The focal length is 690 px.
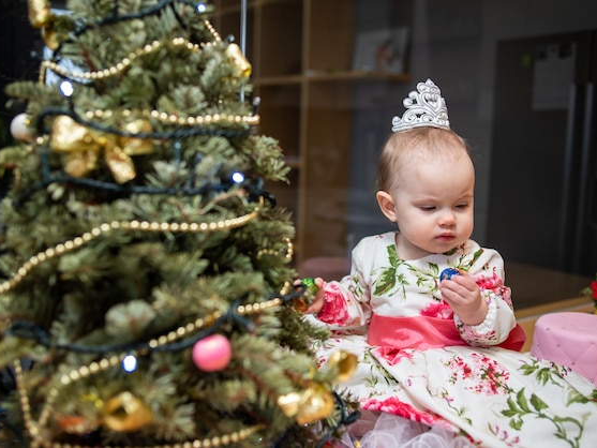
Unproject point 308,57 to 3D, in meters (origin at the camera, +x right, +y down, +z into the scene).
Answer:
(0.04, -0.73, 3.03)

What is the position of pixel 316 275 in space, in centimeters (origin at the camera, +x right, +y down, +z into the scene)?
(7, 20, 261)

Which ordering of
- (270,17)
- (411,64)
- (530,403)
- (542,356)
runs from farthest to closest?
1. (411,64)
2. (270,17)
3. (542,356)
4. (530,403)

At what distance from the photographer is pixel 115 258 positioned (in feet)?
2.44

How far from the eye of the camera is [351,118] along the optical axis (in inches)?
131

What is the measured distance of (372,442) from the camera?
103cm

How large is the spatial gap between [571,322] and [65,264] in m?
1.14

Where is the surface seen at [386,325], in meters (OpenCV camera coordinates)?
(0.16, 0.18, 1.22)

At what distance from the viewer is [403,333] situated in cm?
120

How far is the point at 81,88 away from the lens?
31.5 inches

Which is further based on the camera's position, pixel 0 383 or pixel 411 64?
pixel 411 64

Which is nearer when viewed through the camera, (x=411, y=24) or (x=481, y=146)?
(x=481, y=146)

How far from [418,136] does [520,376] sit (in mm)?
433

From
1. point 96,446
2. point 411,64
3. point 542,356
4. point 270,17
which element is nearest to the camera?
point 96,446

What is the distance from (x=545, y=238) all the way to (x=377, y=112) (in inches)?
37.2

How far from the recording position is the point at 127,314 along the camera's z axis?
675 mm

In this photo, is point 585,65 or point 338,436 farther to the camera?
point 585,65

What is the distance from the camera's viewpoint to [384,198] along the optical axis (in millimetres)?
1249

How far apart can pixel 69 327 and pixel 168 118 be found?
254 mm

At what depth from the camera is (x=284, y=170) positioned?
3.03 ft

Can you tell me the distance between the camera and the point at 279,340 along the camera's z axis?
95cm

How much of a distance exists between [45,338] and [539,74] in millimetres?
2641

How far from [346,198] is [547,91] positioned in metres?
1.02
